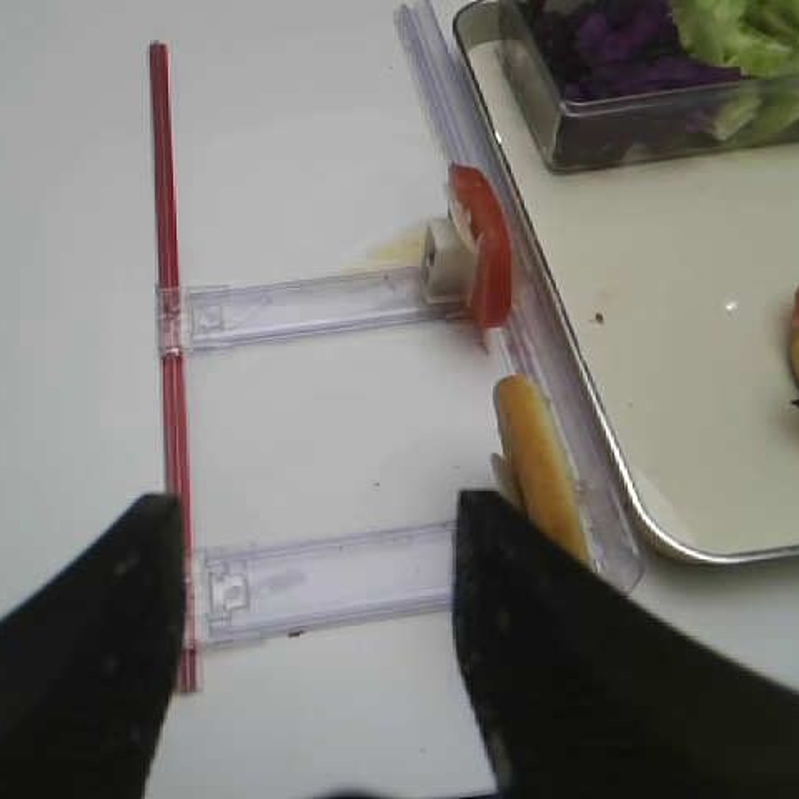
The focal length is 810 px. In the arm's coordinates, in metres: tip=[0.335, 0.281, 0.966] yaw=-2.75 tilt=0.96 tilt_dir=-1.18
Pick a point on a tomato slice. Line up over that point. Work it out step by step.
Tomato slice: pixel (491, 292)
Going straight down, the gripper lands at: (320, 763)
Error right in the image ≈ 0.080 m
Error up in the image ≈ 0.182 m
Image right, in the arm's axes = (cos(yaw), sin(yaw)) = (cos(-2.75), sin(-2.75)) = (-0.924, -0.382)
Image up, in the arm's axes = (-sin(yaw), cos(yaw)) = (0.382, -0.924)
Move = error right × image right + error up × image up = 0.080 × (-0.924, -0.382) + 0.182 × (0.382, -0.924) = (-0.004, -0.199) m
New position = tip + move = (0.335, 0.281) + (-0.004, -0.199) = (0.331, 0.082) m
Distance to move = √((-0.004)² + (-0.199)²) = 0.199 m
Lined up to begin with (within 0.02 m)? 0.199 ≥ 0.02, so no
